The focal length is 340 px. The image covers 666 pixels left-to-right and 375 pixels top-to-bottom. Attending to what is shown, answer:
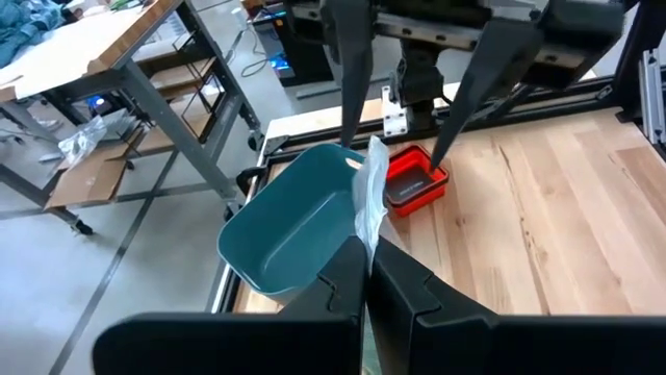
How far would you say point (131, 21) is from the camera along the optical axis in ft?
4.231

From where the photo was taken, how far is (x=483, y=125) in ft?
2.303

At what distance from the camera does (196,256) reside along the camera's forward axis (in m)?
1.852

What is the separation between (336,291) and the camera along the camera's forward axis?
0.066m

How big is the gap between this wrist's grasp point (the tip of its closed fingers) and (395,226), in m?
0.517

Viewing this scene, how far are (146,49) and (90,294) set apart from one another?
1.401 m

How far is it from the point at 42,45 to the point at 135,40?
0.499m

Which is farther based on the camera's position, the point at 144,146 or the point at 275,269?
the point at 144,146

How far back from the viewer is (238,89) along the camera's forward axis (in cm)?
200.9

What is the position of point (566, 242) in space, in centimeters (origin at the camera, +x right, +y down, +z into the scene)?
(34.9, 7.8, 50.4)

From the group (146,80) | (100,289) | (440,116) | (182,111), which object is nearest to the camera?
(440,116)

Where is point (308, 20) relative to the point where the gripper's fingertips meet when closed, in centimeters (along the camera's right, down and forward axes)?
(-2.7, -12.7, 10.3)

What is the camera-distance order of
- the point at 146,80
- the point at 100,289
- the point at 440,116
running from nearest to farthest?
the point at 440,116 < the point at 146,80 < the point at 100,289

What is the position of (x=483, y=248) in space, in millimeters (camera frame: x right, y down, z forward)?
(237, 93, 537)

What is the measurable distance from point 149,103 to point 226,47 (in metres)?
2.783

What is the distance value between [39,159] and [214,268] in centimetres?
237.0

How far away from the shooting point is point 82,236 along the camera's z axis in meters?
2.292

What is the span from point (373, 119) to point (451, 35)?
0.624 meters

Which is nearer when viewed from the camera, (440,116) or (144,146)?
(440,116)

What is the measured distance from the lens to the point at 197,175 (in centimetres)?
236.2

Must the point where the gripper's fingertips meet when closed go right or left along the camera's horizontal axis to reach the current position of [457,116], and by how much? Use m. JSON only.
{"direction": "right", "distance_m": 0.056}

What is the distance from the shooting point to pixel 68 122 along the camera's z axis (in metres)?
2.408

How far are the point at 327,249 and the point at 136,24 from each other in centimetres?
124.7

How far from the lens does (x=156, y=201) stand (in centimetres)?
230.5

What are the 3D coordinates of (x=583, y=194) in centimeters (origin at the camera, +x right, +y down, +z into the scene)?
(40.5, 0.6, 54.5)

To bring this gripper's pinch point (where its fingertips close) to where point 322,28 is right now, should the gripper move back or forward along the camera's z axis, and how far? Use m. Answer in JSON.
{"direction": "forward", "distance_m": 0.107}
